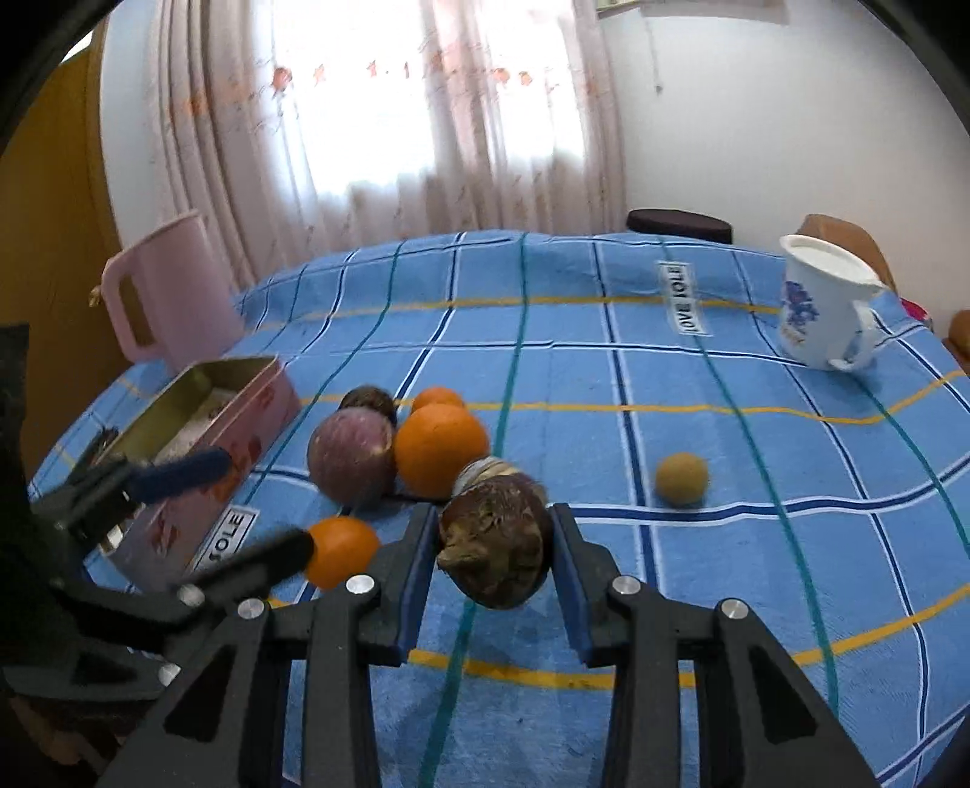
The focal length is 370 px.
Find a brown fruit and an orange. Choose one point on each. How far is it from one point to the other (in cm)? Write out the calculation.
Brown fruit: at (351, 447), depth ≈ 16.6 cm
Orange: at (439, 439), depth ≈ 16.7 cm
Difference in the image plane ≈ 4.2 cm
Depth difference = 16.7 - 16.6 = 0.1 cm
Straight-line distance = √(difference in the image plane² + depth difference²) = √(4.2² + 0.1²) = 4.2 cm
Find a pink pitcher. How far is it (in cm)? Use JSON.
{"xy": [193, 318], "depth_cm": 37.1}
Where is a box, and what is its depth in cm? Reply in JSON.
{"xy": [247, 400], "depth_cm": 21.8}
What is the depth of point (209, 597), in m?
0.072
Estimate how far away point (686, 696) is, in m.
0.092
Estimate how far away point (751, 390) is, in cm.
21.5
